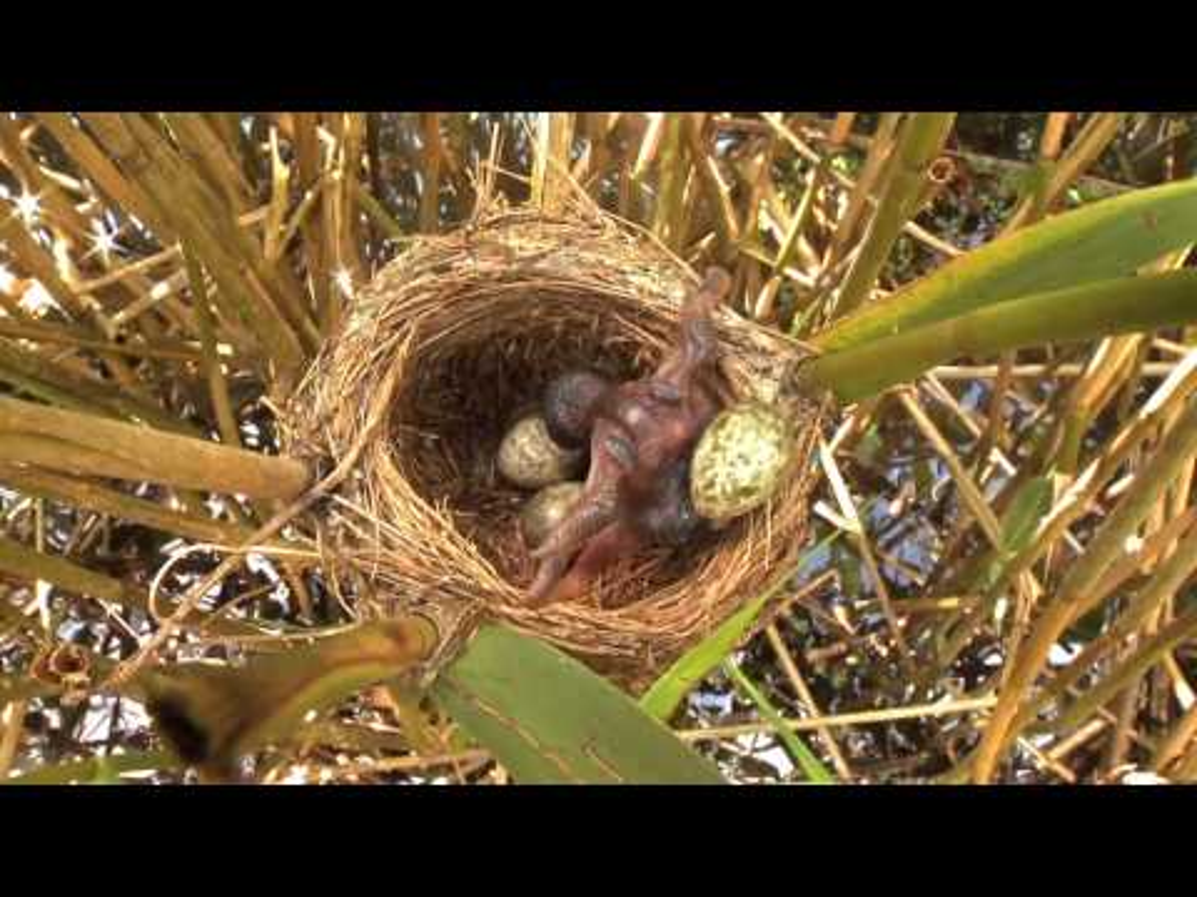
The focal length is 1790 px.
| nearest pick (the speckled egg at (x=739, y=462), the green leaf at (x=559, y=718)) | the green leaf |
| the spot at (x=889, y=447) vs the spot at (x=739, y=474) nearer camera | the spot at (x=739, y=474) |
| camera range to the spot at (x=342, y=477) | 26.0 centimeters |
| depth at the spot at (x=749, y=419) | 27.1 centimeters |
